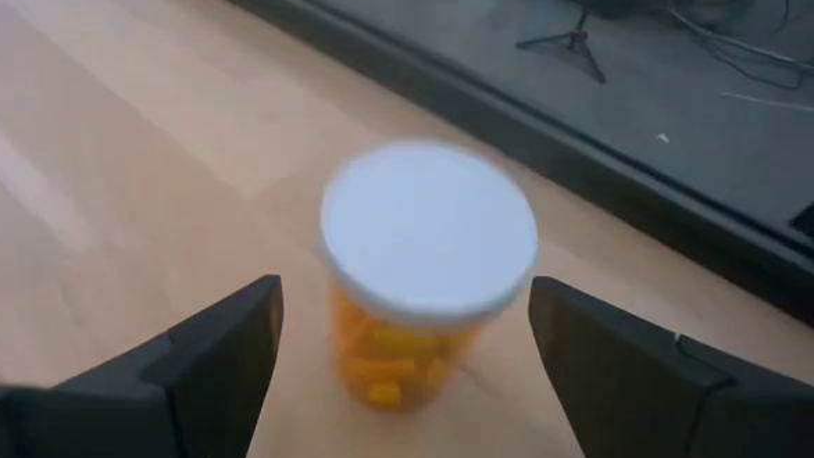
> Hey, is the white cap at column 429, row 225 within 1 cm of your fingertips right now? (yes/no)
no
